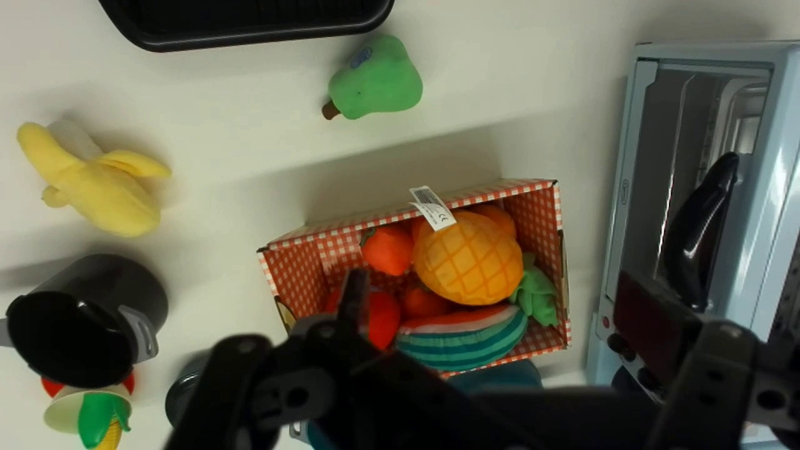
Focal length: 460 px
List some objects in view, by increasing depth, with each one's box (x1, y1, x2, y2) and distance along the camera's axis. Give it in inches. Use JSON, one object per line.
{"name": "light blue toaster oven", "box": [587, 41, 800, 401], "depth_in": 12.6}
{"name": "pineapple plush toy", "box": [414, 210, 523, 306], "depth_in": 14.7}
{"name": "green pear plush toy", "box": [322, 35, 422, 120], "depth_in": 15.3}
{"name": "yellow banana plush toy", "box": [17, 121, 171, 238], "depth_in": 15.8}
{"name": "watermelon plush toy", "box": [396, 304, 528, 371], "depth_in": 16.7}
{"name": "red checkered box", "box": [258, 179, 571, 367], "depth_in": 18.0}
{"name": "beige cup", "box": [44, 384, 131, 434], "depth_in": 19.1}
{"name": "black pot", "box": [0, 254, 168, 388], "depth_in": 19.5}
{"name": "corn plush toy", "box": [78, 392, 131, 450], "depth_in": 19.5}

